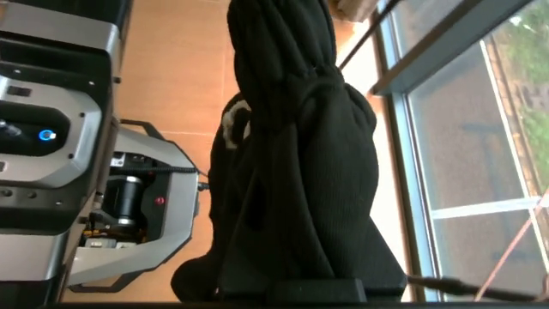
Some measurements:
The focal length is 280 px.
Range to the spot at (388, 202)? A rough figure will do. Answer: around 1.4m
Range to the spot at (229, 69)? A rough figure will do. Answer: around 1.5m
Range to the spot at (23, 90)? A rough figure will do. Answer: around 0.4m
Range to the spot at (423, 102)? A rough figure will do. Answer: around 1.4m
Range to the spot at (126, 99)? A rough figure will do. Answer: around 1.3m
